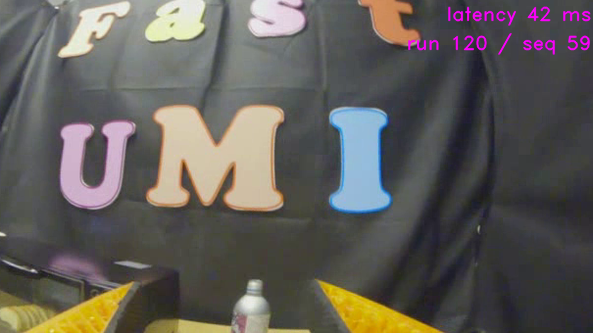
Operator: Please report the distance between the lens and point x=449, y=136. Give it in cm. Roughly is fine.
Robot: 84 cm, roughly.
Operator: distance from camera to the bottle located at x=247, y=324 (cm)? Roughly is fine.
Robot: Maybe 46 cm.
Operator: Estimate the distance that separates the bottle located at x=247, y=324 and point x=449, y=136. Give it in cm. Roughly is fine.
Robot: 74 cm or so.
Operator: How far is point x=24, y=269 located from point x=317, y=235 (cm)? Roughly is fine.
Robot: I get 64 cm.
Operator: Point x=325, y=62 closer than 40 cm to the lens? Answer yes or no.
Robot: no
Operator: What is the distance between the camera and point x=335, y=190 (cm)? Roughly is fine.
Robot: About 81 cm from the camera.
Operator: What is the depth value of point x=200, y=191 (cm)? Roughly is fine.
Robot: The camera is 80 cm from point x=200, y=191.
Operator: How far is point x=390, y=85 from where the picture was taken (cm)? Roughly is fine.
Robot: Depth: 89 cm.
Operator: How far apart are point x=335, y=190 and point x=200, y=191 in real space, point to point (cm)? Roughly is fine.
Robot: My estimate is 35 cm.
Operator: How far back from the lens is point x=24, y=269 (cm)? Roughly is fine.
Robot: The depth is 25 cm.
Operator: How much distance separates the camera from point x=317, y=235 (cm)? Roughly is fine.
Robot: Around 78 cm.
